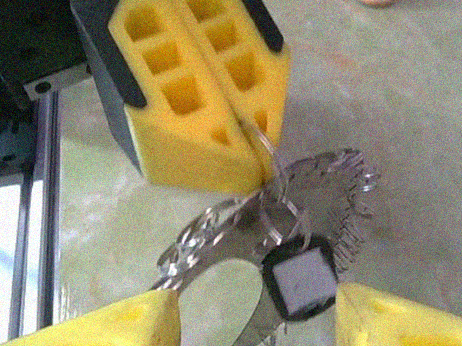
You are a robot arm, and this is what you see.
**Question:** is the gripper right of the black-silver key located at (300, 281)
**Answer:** No.

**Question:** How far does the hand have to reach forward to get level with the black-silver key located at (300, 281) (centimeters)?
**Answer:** 2.5cm.

